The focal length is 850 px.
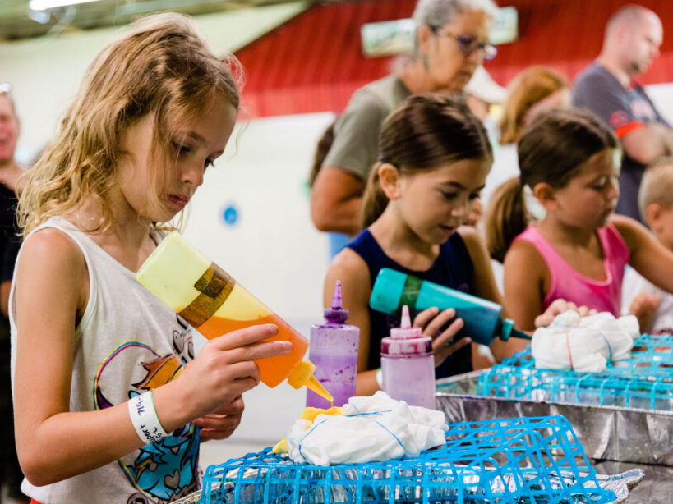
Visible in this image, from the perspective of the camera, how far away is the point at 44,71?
1065 cm

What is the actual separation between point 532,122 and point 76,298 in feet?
4.77

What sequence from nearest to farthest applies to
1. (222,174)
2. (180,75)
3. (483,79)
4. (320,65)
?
(180,75) → (483,79) → (320,65) → (222,174)

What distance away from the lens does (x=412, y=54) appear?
246 cm

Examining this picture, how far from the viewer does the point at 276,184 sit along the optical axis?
10354 mm

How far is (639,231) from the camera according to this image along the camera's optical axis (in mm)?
2268

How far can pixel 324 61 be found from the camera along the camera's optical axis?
8.89 metres

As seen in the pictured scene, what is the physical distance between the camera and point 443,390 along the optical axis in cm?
145

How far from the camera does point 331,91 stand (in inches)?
345

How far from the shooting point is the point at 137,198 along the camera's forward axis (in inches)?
44.5

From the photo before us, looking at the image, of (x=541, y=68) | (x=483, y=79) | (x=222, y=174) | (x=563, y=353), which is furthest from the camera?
(x=222, y=174)

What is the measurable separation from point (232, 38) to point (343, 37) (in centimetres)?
163

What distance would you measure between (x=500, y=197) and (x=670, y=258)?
48cm

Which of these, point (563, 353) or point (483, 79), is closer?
point (563, 353)

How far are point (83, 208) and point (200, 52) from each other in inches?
10.5

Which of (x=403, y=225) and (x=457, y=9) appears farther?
(x=457, y=9)

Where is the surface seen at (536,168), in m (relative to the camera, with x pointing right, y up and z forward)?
(0.50, 0.21, 2.11)

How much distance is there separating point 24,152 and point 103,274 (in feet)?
35.6

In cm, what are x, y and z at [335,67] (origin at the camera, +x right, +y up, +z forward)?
(-1, 190, 879)

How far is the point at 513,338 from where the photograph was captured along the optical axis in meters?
1.52

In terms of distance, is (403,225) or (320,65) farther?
(320,65)

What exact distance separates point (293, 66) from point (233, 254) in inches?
109

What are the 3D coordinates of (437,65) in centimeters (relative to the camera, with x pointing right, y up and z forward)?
(28, 52, 239)
